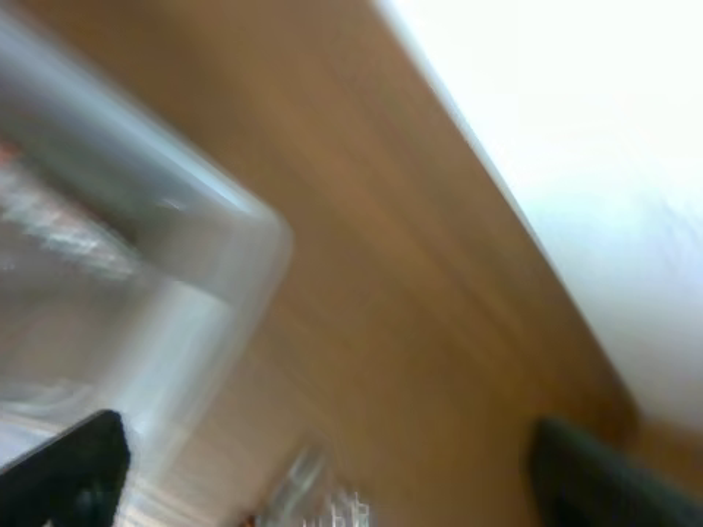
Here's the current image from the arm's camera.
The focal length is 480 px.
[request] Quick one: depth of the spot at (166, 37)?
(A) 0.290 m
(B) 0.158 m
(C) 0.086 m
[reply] (A) 0.290 m
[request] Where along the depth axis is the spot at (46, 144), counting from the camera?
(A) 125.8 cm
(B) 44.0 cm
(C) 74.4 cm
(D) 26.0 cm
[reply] (D) 26.0 cm
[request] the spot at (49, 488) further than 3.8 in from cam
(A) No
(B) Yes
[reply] (A) No
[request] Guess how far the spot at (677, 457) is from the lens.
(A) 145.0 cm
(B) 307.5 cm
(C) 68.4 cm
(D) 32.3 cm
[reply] (C) 68.4 cm
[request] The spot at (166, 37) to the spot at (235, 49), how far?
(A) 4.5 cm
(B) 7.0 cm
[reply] (A) 4.5 cm
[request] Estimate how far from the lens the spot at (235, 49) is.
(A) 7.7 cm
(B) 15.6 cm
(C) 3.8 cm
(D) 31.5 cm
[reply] (D) 31.5 cm
